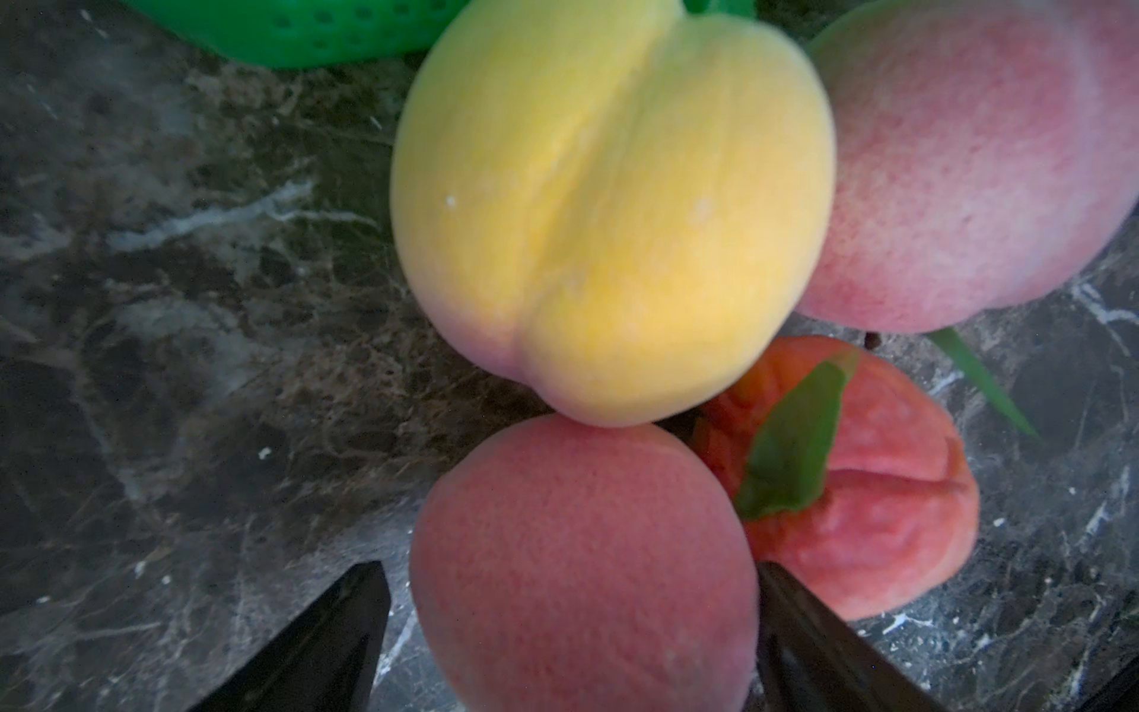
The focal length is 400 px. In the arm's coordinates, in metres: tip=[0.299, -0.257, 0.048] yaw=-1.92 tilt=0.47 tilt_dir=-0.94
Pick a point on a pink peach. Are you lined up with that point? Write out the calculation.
Pink peach: pixel (582, 555)
Where the gripper would land: (565, 580)
Offset right in the image ≈ -0.004 m
Offset up in the image ≈ 0.020 m
Image right, in the arm's axes = (cos(yaw), sin(yaw)) = (cos(-1.92), sin(-1.92)) = (-0.342, -0.940)
Image up, in the arm's axes = (-sin(yaw), cos(yaw)) = (0.940, -0.342)
Move = offset right · image right + offset up · image up = -0.004 · (-0.342, -0.940) + 0.020 · (0.940, -0.342) = (0.020, -0.003) m
Target = tip + move = (0.299, -0.257) + (0.020, -0.003) = (0.319, -0.260) m
Distance to move = √(0.020² + (-0.003)²) = 0.02022 m
Lined up (within 0.02 m)? 0.02022 ≥ 0.02, so no
